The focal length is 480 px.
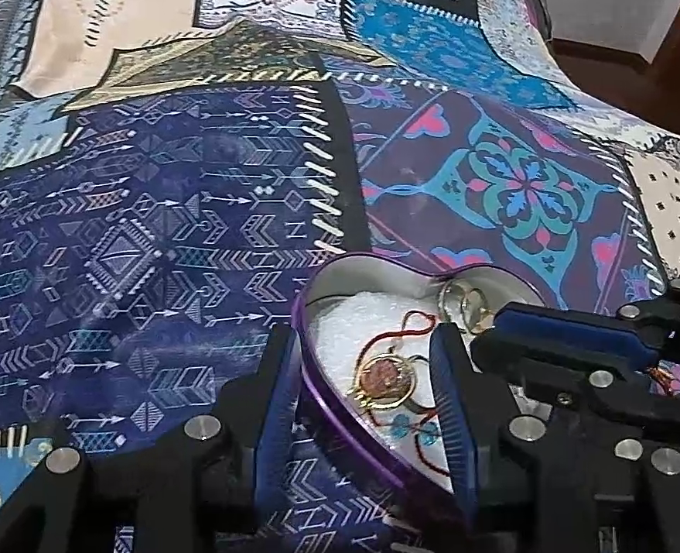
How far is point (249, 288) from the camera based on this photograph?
0.192m

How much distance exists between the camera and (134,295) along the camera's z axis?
172 millimetres

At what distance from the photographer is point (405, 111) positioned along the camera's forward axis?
252 millimetres

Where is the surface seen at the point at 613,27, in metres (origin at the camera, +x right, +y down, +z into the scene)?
(1.223, -1.081, 1.646)

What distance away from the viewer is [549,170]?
0.260 metres

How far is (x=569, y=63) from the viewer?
5.542ft

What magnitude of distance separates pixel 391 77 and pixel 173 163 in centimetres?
15.4

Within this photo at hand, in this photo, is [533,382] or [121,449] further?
[121,449]

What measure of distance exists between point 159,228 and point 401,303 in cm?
10.2

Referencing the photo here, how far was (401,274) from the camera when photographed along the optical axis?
0.587 ft

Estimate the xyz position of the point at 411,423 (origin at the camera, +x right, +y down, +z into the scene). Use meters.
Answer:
(0.023, 0.048, 0.150)

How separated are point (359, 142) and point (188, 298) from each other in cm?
11.7

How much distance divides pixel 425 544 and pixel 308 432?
0.187ft

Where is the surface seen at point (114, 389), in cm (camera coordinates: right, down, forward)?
(-8.3, 4.3, 15.8)

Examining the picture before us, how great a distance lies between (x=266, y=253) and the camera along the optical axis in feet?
0.664

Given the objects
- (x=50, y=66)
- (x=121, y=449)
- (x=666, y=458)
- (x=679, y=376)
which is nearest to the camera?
(x=666, y=458)

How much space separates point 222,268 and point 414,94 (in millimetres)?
160

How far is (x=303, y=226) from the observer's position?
0.695 ft

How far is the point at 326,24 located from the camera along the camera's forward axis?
47.5cm

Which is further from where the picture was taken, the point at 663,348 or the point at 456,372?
the point at 663,348

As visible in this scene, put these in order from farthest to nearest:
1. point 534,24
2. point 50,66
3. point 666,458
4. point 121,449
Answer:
1. point 534,24
2. point 50,66
3. point 121,449
4. point 666,458

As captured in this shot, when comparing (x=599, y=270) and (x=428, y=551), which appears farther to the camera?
(x=599, y=270)
